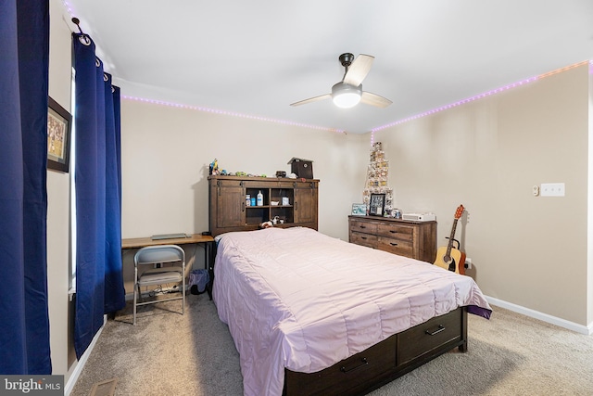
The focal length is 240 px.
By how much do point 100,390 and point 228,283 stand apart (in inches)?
40.4

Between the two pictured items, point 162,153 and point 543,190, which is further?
point 162,153

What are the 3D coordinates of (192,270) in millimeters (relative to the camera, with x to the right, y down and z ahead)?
(-1428, 990, 3307)

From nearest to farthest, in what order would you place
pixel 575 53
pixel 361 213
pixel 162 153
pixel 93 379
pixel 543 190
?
pixel 93 379 < pixel 575 53 < pixel 543 190 < pixel 162 153 < pixel 361 213

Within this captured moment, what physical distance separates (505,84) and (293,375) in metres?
3.55

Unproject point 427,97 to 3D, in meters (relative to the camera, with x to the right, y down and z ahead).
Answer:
(1.66, -1.27, 3.06)

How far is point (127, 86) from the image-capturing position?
2779mm

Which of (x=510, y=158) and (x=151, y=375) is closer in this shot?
(x=151, y=375)

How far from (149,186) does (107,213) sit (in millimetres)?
868

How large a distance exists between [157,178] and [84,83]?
1.55 metres

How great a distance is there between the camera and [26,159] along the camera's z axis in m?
0.99

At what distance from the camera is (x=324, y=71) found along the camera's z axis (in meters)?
2.42

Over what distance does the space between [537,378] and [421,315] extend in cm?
98

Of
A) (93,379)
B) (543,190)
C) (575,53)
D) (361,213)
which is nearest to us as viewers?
(93,379)

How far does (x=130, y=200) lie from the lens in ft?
9.99

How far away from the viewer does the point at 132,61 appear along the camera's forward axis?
226 centimetres

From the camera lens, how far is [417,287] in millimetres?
1643

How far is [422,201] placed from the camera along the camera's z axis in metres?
3.66

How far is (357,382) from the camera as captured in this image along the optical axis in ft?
4.68

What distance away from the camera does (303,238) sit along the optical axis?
309 cm

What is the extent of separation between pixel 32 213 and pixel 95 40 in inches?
68.1

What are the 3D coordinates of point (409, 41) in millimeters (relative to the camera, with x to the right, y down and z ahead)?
(906, -1260, 1942)

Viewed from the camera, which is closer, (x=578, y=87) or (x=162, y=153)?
(x=578, y=87)
